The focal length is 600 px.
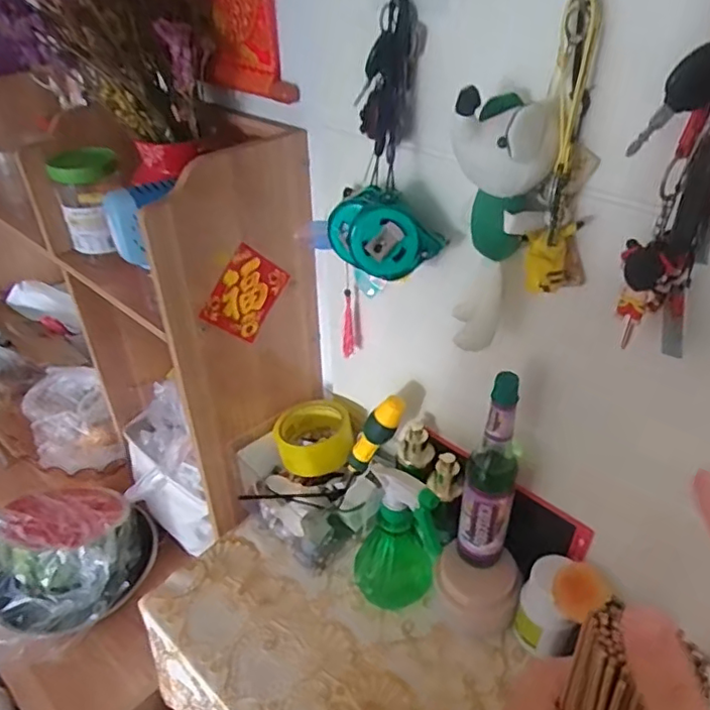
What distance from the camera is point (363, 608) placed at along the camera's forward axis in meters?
0.693

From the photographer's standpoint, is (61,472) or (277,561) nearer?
(277,561)

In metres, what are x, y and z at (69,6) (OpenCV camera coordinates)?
(-0.259, -0.316, 0.548)

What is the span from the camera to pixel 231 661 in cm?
64.9

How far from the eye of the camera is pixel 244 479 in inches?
31.88

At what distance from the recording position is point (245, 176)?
24.76 inches

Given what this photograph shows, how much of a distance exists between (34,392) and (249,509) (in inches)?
19.87

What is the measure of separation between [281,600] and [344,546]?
98mm

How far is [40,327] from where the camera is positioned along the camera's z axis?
1.205 m

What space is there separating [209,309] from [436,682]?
45.9 cm

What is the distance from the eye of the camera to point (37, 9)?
559 mm

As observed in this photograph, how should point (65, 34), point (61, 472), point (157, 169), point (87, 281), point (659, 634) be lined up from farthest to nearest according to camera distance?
point (61, 472) → point (87, 281) → point (157, 169) → point (65, 34) → point (659, 634)

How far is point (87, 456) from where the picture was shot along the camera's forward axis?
1063 millimetres

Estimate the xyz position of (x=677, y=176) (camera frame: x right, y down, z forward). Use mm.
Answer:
(192, -106, 359)

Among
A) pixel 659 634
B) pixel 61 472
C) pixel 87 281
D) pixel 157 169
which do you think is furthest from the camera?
pixel 61 472

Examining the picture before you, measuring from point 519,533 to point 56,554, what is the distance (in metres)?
0.597

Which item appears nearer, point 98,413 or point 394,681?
point 394,681

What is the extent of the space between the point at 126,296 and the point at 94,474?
1.523ft

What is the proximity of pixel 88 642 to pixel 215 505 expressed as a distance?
0.891 ft

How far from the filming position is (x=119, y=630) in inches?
33.25

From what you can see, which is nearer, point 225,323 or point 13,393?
point 225,323

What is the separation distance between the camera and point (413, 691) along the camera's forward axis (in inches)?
24.28

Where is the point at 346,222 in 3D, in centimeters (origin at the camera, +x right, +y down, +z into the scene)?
(-0.8, -12.3, 55.8)
